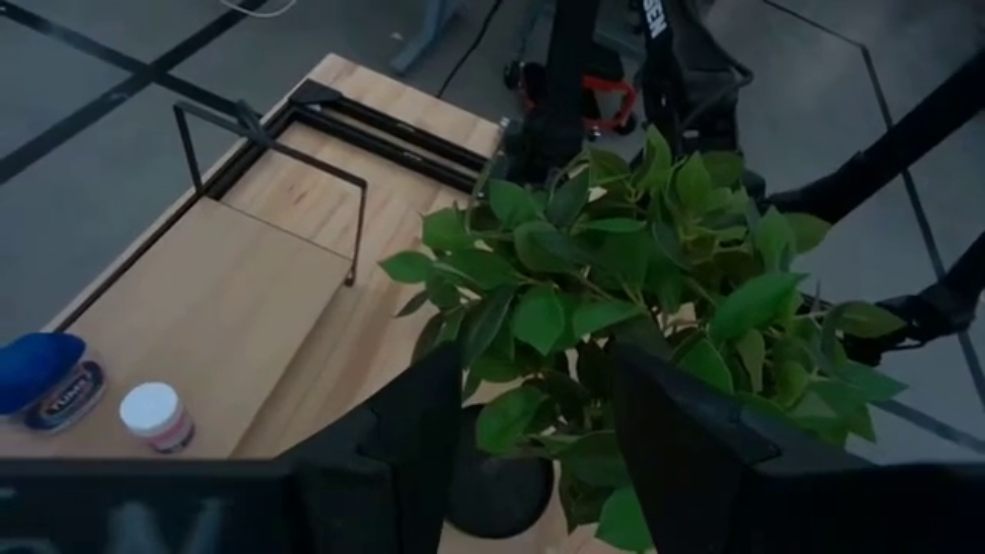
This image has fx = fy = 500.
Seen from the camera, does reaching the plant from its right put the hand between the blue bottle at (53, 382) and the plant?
No.
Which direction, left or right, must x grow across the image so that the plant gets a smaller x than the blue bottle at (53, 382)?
Left.
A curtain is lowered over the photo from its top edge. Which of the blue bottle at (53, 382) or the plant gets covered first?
The plant.
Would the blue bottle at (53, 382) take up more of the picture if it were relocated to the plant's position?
Yes.
